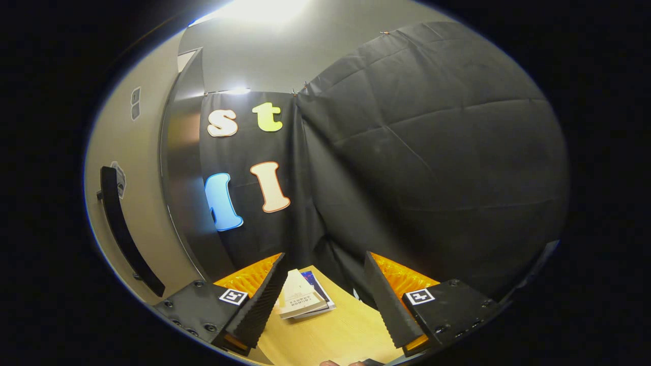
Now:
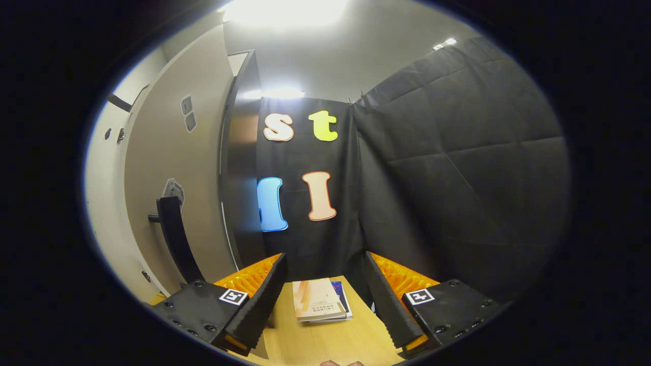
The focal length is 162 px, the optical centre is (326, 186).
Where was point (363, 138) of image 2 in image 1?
[308, 124]
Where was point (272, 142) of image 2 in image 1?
[217, 138]
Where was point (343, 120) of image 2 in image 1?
[287, 110]
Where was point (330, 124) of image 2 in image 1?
[274, 114]
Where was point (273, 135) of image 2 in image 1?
[217, 132]
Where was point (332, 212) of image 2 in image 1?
[286, 202]
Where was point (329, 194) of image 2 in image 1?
[280, 184]
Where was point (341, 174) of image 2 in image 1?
[289, 163]
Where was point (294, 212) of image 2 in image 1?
[247, 206]
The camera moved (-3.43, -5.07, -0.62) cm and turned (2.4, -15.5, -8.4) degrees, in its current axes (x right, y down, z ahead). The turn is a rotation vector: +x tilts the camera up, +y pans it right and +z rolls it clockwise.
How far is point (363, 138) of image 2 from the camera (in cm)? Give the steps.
In image 1: (308, 124)
Lens distortion: too large to triangulate
Estimated depth ≈ 106.9 cm
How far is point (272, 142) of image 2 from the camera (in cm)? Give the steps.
In image 1: (217, 138)
Lens distortion: too large to triangulate
Estimated depth ≈ 87.0 cm
